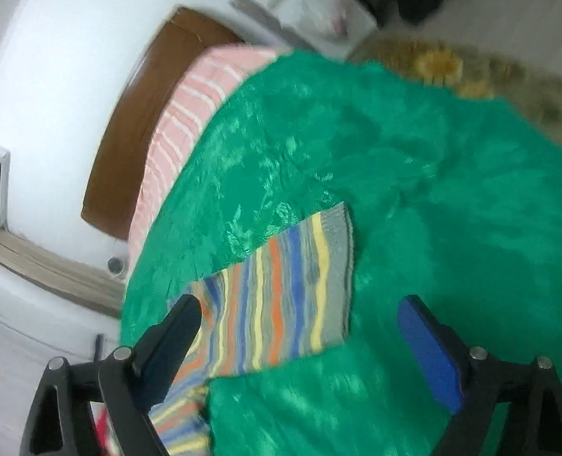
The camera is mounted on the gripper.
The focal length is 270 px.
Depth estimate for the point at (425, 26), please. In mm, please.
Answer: 872 millimetres.
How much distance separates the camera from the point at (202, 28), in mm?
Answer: 1211 millimetres.
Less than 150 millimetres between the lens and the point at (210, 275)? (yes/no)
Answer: No.
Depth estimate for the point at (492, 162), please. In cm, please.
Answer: 14.9 centimetres.
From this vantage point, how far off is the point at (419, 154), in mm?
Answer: 197 millimetres.
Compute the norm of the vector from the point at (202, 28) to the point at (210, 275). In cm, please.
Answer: 154.9 centimetres.
